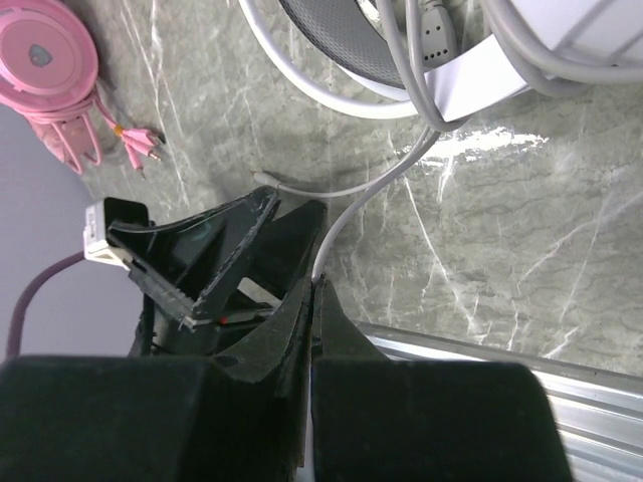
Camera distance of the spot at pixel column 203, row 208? About 16.0 in
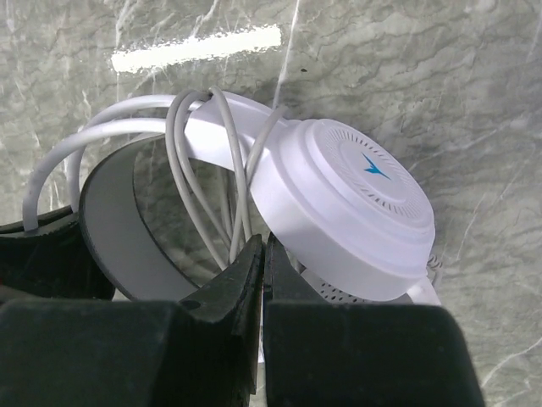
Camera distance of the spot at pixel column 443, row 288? About 9.2 in
